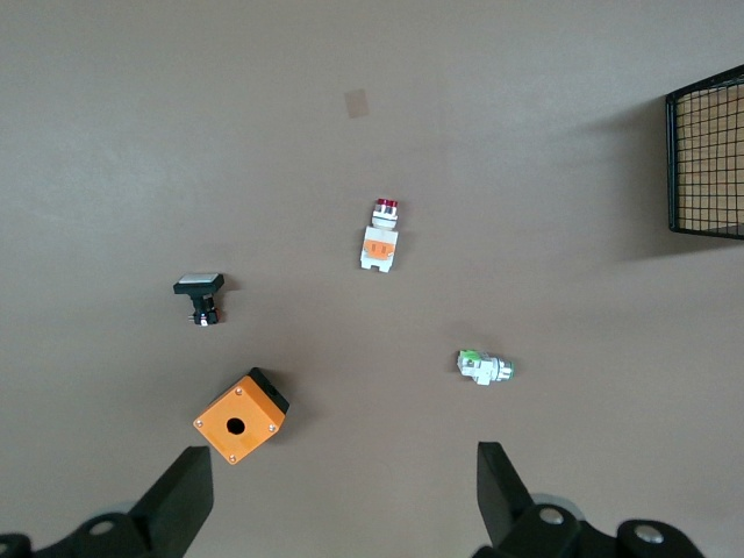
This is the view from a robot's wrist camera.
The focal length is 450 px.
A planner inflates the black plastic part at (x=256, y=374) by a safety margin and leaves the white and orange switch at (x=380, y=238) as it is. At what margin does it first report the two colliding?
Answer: about 19.0 cm
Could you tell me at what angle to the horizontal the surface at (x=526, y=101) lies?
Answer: about 0 deg
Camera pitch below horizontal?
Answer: about 79 deg
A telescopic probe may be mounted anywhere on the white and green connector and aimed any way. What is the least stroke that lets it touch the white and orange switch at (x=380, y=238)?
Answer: about 13.3 cm
